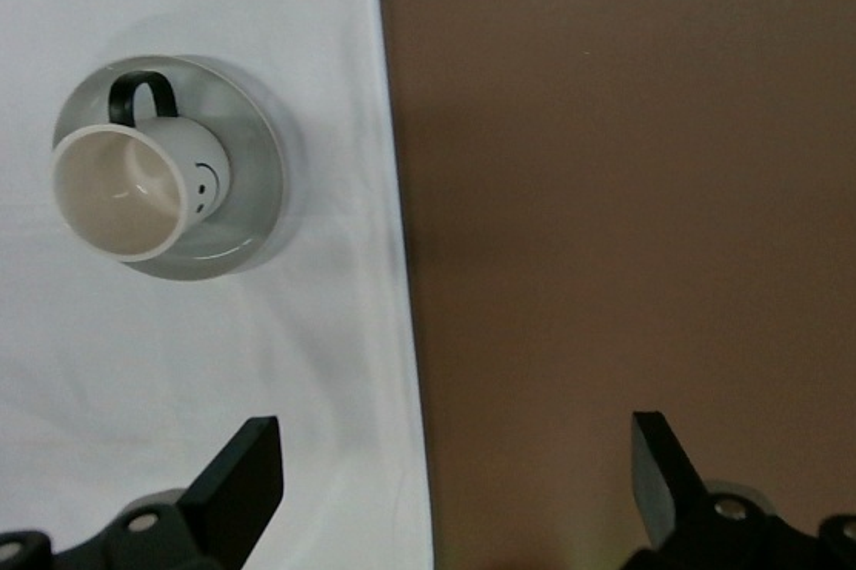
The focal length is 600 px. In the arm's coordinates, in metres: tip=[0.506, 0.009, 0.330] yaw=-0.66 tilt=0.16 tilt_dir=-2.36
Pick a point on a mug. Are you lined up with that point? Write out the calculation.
Mug: pixel (134, 181)
Spot straight below the gripper: (486, 170)
Offset right in the image ≈ -0.291 m
Offset up in the image ≈ -0.007 m
Image right, in the arm's axes = (cos(yaw), sin(yaw)) = (cos(-0.66), sin(-0.66)) = (0.790, -0.613)
Image up, in the arm's axes = (-sin(yaw), cos(yaw)) = (0.613, 0.790)
Move = offset right × image right + offset up × image up = -0.291 × (0.790, -0.613) + (-0.007) × (0.613, 0.790) = (-0.234, 0.173) m
Goal = tip + move = (0.506, 0.009) + (-0.234, 0.173) = (0.272, 0.182) m
Length of the move = √((-0.234)² + 0.173²) = 0.291 m
Lined up (within 0.02 m)? 0.291 ≥ 0.02, so no
